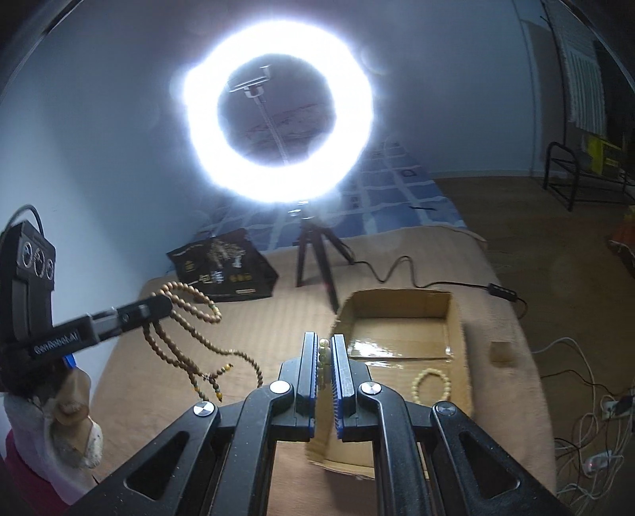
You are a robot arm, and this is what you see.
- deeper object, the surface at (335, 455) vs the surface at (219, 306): The surface at (219, 306).
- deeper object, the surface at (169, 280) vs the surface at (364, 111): The surface at (169, 280).
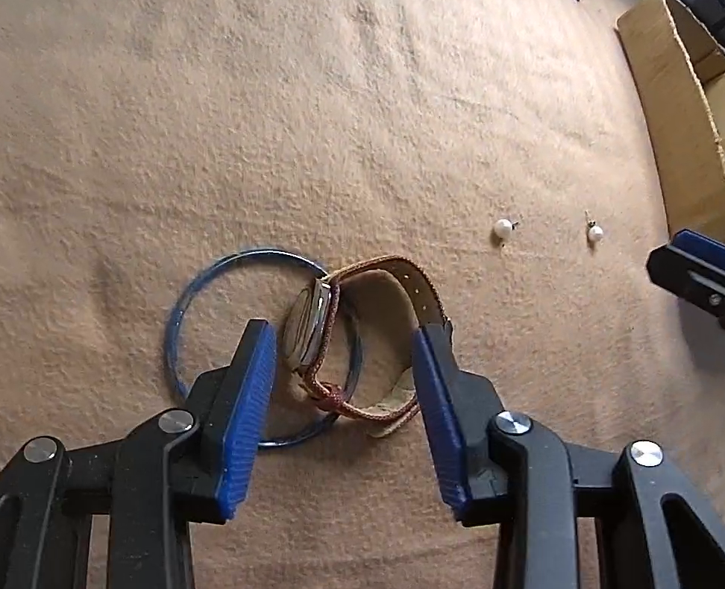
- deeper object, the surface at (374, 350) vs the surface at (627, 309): The surface at (627, 309).
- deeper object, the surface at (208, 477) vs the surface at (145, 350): The surface at (145, 350).
